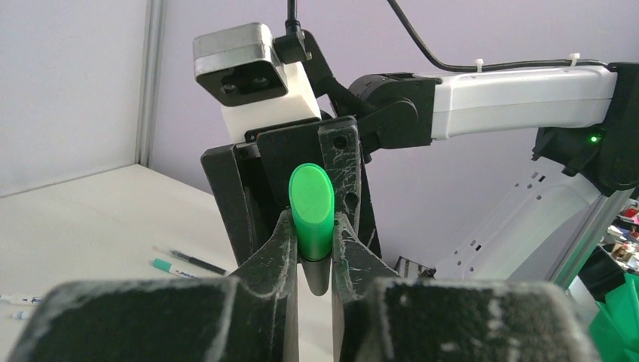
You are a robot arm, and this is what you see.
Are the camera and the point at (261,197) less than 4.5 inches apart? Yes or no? No.
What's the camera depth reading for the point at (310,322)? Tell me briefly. The point at (310,322) is at a depth of 19.6 inches.
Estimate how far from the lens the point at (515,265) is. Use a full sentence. The z-distance from the camera to the point at (515,265) is 14.4 inches.
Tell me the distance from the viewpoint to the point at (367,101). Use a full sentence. The point at (367,101) lies at roughly 10.3 inches from the camera.
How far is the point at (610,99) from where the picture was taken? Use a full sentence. From where the picture was taken, the point at (610,99) is about 11.8 inches away.
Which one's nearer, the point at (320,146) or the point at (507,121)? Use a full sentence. In the comparison between the point at (320,146) and the point at (507,121), the closer to the camera is the point at (320,146).
